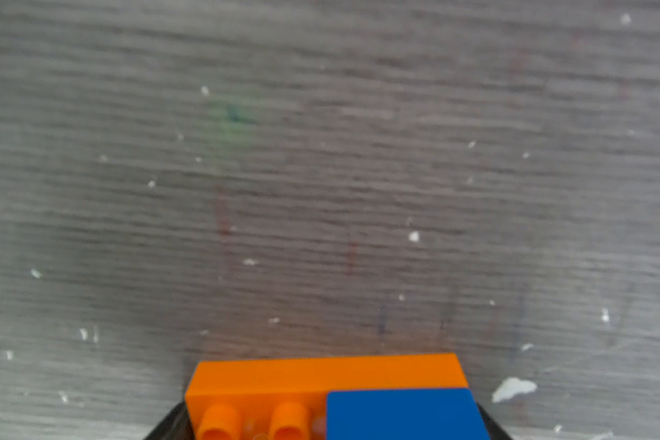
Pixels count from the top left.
Could you tell me how far to the left or right the orange-and-blue lego assembly seen at (321, 373) is from the fingers? Answer in mm. 4 mm left
Seen from my wrist camera, is the orange-and-blue lego assembly seen at (321, 373) above or below my line, and how far? Answer in mm. 20 mm up
Find the depth of the orange-and-blue lego assembly seen at (321, 373). Answer in mm. 83 mm
